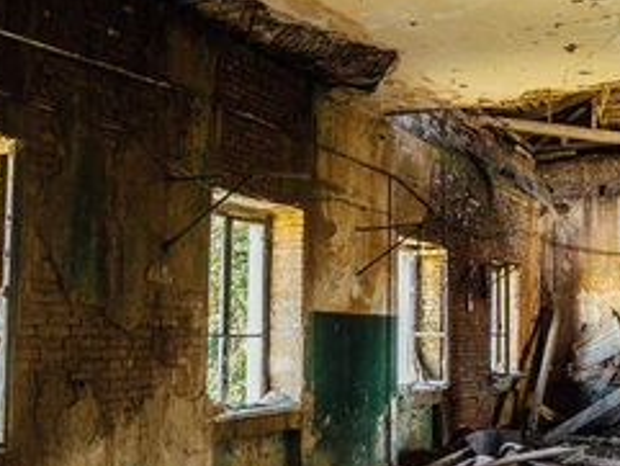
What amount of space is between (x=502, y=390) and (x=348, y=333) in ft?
11.2

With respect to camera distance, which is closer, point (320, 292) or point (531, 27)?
point (531, 27)

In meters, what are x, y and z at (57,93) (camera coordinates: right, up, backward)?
(-1.27, 0.71, -4.51)

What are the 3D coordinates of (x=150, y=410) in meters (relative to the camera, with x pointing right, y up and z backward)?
(-0.91, -1.05, -4.92)

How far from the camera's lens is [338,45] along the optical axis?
18.7 feet

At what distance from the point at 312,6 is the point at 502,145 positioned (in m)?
5.44

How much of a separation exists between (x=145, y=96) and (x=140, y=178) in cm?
50

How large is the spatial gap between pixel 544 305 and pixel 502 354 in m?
1.21

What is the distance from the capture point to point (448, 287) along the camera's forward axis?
27.1ft

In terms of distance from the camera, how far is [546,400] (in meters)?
10.4

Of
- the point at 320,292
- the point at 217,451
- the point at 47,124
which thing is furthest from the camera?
the point at 320,292

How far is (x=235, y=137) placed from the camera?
18.6ft

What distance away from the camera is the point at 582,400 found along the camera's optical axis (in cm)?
1018

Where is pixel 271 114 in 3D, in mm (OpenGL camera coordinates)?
(-250, 851, -6030)

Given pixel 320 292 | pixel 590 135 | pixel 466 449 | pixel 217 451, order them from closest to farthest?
pixel 217 451 → pixel 320 292 → pixel 466 449 → pixel 590 135

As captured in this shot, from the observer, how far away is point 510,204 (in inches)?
394

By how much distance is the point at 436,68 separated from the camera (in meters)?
6.00

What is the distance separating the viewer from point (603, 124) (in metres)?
10.2

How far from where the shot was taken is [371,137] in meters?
7.21

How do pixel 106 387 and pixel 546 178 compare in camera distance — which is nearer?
pixel 106 387

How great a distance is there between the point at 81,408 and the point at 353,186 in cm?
318

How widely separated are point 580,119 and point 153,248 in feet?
23.1
